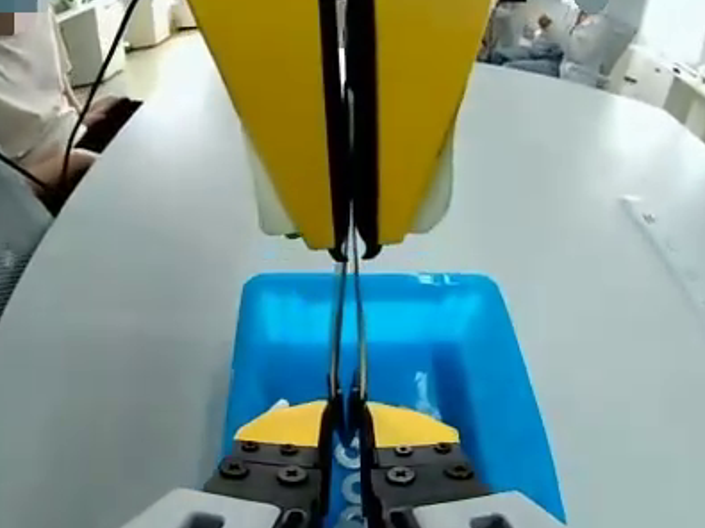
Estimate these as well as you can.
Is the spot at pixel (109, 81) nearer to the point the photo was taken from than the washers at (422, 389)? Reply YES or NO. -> NO
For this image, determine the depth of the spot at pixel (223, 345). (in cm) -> about 20.1 cm
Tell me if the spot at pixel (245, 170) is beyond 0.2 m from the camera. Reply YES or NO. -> YES
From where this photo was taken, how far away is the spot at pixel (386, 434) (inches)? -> about 3.6 in
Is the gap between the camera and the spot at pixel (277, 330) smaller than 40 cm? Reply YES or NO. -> YES
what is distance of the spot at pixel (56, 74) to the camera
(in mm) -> about 573 mm
